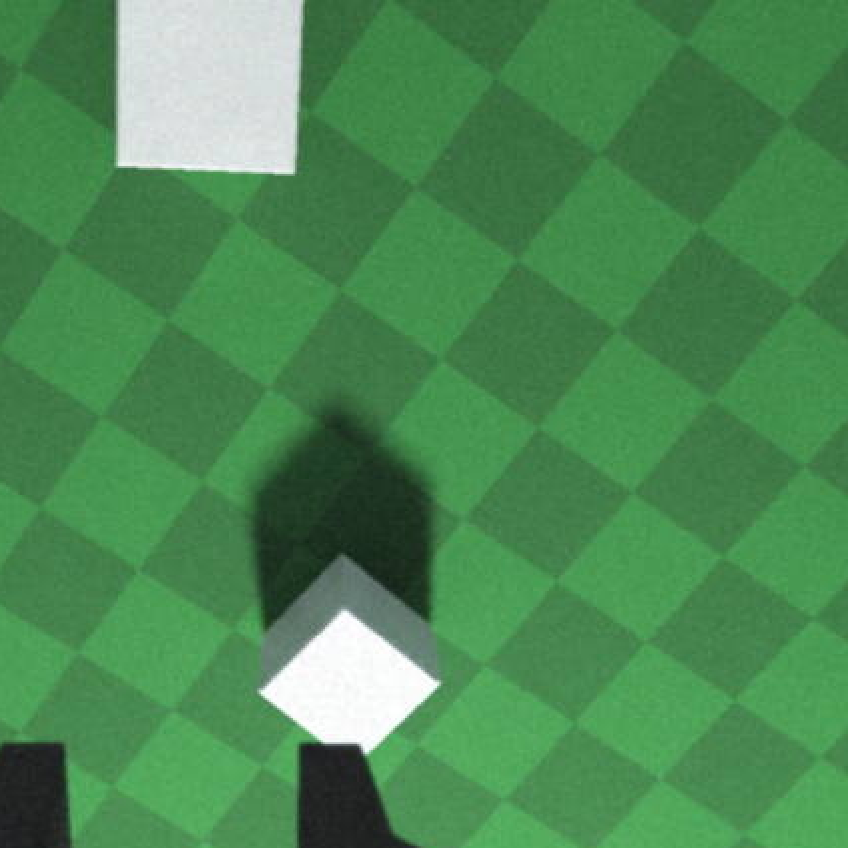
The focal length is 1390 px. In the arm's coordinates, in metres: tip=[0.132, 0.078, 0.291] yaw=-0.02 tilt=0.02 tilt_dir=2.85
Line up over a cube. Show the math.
Cube: pixel (208, 84)
Spot straight below the gripper: (274, 228)
Error right in the image ≈ -0.016 m
Error up in the image ≈ 0.048 m
Image right, in the arm's axes = (cos(yaw), sin(yaw)) = (cos(-0.02), sin(-0.02)) = (1.000, -0.020)
Image up, in the arm's axes = (-sin(yaw), cos(yaw)) = (0.020, 1.000)
Move = error right × image right + error up × image up = -0.016 × (1.000, -0.020) + 0.048 × (0.020, 1.000) = (-0.015, 0.048) m
Target = tip + move = (0.132, 0.078) + (-0.015, 0.048) = (0.117, 0.126) m
Distance to move = √((-0.015)² + 0.048²) = 0.050 m
Lined up before the move (within 0.02 m)? 0.050 ≥ 0.02, so no
